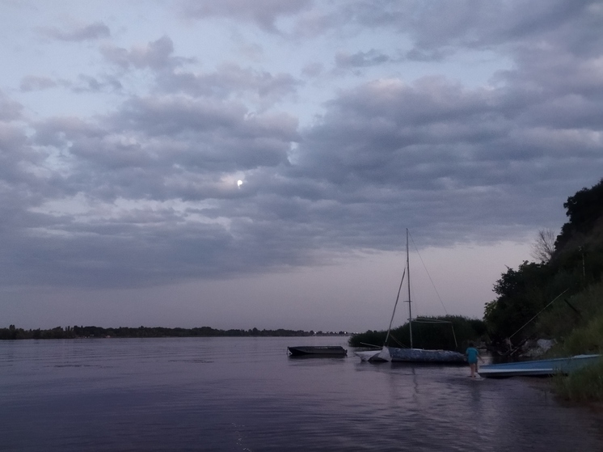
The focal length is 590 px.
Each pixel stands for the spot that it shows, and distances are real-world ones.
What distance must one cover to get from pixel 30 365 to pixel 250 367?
2399 cm

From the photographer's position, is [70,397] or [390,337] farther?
[390,337]

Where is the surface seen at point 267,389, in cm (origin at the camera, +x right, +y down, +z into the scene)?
(-177, 862, 3138)

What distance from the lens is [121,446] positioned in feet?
53.2

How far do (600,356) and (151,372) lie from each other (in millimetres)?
35388

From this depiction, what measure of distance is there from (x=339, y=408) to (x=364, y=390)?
286 inches

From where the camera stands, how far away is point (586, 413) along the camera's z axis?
61.1 ft

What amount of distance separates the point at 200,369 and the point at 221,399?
23652 mm

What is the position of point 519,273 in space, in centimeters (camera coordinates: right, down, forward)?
(2441, 534, 6662)

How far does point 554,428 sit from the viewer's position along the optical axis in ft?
54.5

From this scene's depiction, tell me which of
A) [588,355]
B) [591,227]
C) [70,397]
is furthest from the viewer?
[591,227]

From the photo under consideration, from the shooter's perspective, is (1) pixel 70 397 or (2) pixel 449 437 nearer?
(2) pixel 449 437

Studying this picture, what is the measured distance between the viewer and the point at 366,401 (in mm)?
25000

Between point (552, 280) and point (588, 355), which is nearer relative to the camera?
point (588, 355)

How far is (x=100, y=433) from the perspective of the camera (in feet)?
61.0

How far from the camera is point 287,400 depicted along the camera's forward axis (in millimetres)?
26016

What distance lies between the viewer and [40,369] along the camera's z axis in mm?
53125

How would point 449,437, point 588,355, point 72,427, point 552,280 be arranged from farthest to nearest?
1. point 552,280
2. point 588,355
3. point 72,427
4. point 449,437

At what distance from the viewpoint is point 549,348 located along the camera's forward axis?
38750mm

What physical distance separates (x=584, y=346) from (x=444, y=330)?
129 ft

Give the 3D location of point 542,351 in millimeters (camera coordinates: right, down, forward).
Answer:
(16513, 8574, 40688)

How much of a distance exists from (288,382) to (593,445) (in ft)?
76.4

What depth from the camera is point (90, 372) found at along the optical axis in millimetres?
48531
